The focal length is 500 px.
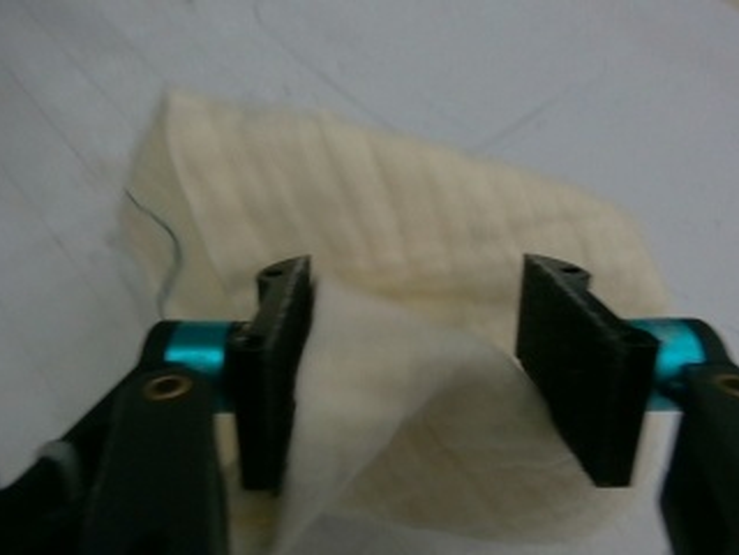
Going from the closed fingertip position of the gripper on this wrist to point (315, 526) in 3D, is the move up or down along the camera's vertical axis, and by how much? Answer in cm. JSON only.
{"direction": "down", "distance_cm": 5.0}

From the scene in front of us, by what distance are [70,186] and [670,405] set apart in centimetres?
19.4

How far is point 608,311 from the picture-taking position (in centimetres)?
8.1

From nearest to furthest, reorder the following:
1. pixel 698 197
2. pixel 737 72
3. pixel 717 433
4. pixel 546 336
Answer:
1. pixel 717 433
2. pixel 546 336
3. pixel 698 197
4. pixel 737 72

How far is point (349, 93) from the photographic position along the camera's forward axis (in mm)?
220

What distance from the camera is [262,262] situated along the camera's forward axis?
155 millimetres

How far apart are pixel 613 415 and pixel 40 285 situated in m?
0.167

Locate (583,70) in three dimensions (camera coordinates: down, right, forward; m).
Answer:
(-0.101, 0.104, 0.244)

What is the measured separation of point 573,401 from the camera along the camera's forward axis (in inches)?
3.27

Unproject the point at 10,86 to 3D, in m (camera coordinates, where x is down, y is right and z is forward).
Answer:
(-0.079, -0.148, 0.204)

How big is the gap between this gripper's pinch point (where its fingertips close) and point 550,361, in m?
0.034

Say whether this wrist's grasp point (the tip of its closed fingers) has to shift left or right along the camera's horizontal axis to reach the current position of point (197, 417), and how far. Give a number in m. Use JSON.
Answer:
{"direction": "left", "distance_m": 0.029}

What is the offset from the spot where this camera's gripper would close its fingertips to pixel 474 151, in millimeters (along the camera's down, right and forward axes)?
(-59, 36, 96)

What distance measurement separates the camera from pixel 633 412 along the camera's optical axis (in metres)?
0.072

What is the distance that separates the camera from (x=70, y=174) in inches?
7.23

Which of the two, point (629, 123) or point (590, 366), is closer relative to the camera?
point (590, 366)

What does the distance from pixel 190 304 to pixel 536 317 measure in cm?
10.2

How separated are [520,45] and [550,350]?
208mm

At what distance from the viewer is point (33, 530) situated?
54 millimetres

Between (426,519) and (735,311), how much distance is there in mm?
140

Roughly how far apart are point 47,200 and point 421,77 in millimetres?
162

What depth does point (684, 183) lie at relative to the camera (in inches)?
8.29

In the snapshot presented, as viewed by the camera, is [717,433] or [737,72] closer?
[717,433]

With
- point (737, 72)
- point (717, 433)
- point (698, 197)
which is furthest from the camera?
point (737, 72)

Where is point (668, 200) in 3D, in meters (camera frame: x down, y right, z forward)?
(-0.032, 0.122, 0.205)

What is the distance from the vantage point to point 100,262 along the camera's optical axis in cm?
16.6
